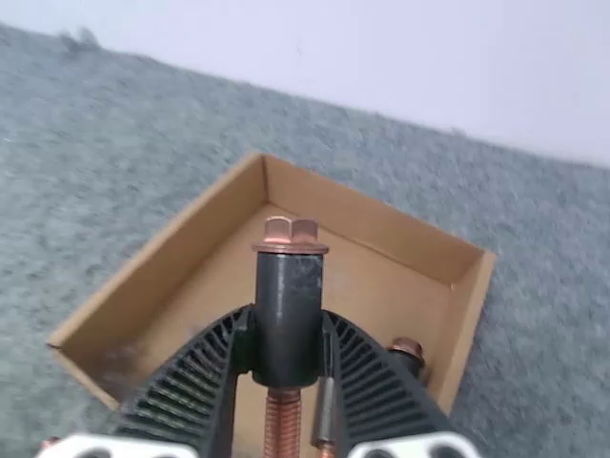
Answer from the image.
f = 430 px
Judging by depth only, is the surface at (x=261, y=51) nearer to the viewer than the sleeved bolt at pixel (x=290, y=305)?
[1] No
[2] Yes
[1]
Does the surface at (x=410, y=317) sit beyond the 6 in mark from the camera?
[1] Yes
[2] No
[1]
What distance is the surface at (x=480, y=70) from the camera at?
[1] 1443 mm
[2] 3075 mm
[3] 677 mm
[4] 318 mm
[4]
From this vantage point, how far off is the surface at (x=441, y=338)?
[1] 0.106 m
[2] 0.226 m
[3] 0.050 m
[2]
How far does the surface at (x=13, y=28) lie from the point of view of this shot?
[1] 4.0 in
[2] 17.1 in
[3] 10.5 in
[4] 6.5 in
[2]
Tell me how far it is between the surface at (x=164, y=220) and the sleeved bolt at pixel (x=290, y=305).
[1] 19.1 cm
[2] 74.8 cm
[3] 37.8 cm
[1]
